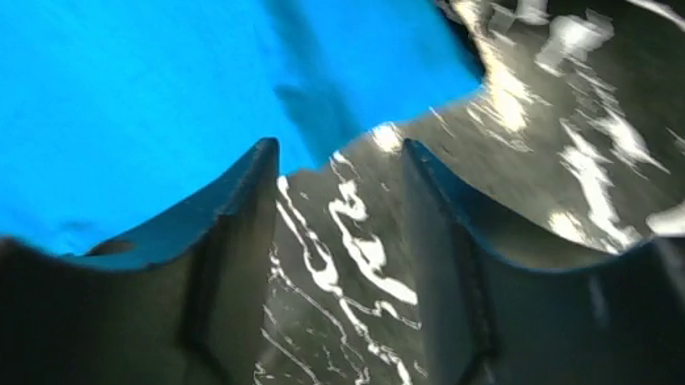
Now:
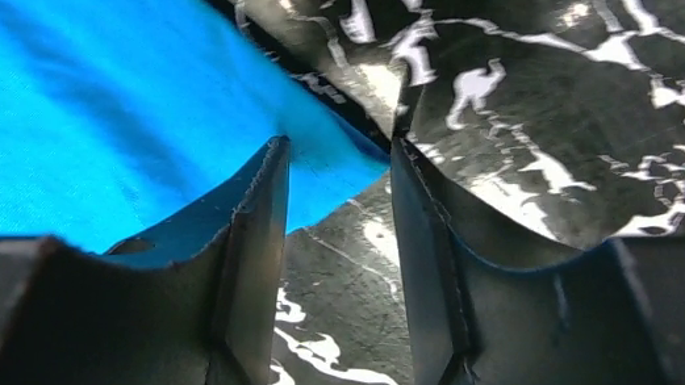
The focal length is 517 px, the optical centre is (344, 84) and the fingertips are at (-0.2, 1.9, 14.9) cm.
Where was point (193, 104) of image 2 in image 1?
out of view
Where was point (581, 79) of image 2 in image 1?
[676, 54]
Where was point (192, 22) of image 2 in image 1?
out of view
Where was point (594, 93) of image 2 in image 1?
[682, 69]
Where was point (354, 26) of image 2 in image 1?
out of view
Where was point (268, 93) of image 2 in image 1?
out of view
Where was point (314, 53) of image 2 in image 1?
out of view
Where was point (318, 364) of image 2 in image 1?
[362, 265]
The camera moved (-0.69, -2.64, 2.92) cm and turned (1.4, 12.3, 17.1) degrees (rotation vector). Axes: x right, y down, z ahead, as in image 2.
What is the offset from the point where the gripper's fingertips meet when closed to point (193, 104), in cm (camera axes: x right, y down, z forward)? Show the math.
Match in image 1: out of view, so can't triangulate
Depth by eye ≈ 14.9 cm
Right of the camera = (x - centre x) * depth / focal length = (193 - 344) * 14.9 / 517 = -4.4 cm
Down from the camera = (y - centre y) * depth / focal length = (104 - 84) * 14.9 / 517 = 0.6 cm
From the fingertips = (right, down, depth) - fingertips = (-4.4, 0.6, 14.9) - (-0.2, 1.9, 14.9) = (-4.2, -1.3, 0.0) cm
Between the fingers? maybe
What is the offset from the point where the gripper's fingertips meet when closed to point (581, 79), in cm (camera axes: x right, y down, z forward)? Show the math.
Match in image 1: (676, 54)
Lens distortion: small
With the camera's turn undone = (676, 54) rotated by (-1.4, -12.3, -17.1) degrees = (519, -2)
Disparity in y = -2 - 79 = -81 px
Pixels from centre = -2 - 84 = -86 px
Depth = (focal length * move down - pixels from centre * move ahead) / disparity = (517 * (-2.64) - (-86) * 2.92) / (-81) = (-1364.88 - (-251.12)) / (-81) = -1113.76 / (-81) = 13.8 cm
Right of the camera = (x - centre x) * depth / focal length = (581 - 344) * 13.8 / 517 = 6.3 cm
Down from the camera = (y - centre y) * depth / focal length = (79 - 84) * 13.8 / 517 = -0.1 cm
From the fingertips = (right, down, depth) - fingertips = (6.3, -0.1, 13.8) - (-0.2, 1.9, 14.9) = (6.5, -2.0, -1.1) cm
Between the fingers? no
